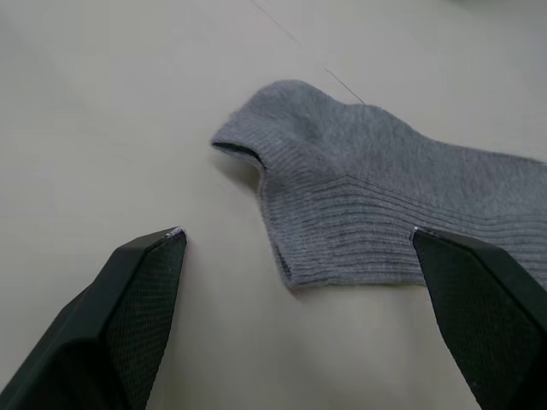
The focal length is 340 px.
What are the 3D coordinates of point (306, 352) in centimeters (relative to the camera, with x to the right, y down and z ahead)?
(1.1, 4.5, 10.2)

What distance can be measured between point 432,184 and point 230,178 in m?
0.093

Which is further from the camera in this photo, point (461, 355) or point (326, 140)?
point (326, 140)

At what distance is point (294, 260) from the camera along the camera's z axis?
112 millimetres

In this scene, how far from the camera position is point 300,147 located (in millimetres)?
122

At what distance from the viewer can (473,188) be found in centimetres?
16.1

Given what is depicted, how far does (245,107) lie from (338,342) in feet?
0.296

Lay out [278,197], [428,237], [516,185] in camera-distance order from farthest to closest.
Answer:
[516,185]
[278,197]
[428,237]

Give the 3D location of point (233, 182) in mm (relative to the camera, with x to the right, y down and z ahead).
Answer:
(-13, -8, 120)

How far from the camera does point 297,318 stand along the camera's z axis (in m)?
0.106

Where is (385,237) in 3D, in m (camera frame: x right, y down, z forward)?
(0.042, 0.011, 0.121)

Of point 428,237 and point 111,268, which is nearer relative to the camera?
point 111,268

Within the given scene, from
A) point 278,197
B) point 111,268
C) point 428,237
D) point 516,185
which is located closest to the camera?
point 111,268

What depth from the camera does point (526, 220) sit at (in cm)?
15.8

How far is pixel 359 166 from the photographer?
13.3 centimetres

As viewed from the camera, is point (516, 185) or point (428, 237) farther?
point (516, 185)

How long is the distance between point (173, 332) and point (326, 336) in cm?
4.7

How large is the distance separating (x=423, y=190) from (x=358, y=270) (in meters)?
0.055

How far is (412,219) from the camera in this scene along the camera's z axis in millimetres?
130

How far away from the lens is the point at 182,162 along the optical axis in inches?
4.64

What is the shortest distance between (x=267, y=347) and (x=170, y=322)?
0.030 metres

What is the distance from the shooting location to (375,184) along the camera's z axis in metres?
0.131

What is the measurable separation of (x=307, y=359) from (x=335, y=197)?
0.180 feet
